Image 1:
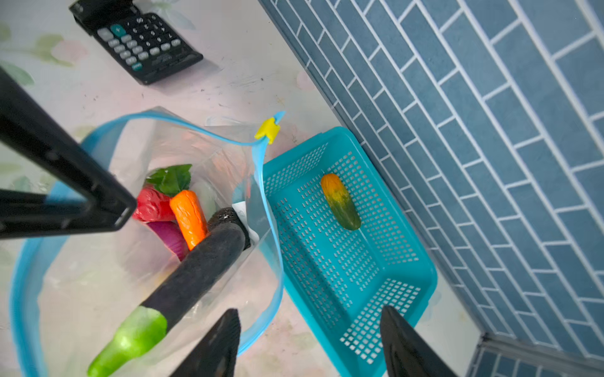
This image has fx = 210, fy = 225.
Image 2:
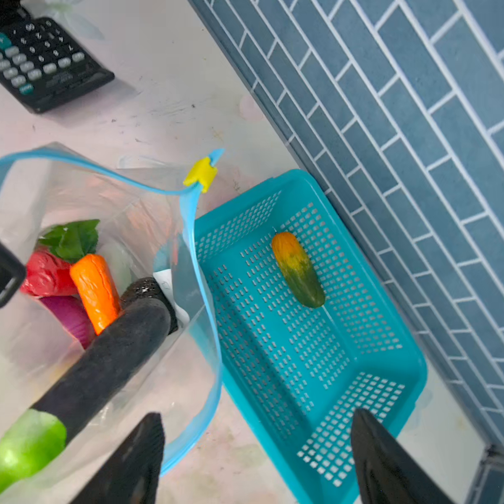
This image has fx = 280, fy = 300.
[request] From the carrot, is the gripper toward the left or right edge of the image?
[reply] right
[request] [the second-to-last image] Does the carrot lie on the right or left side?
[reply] left
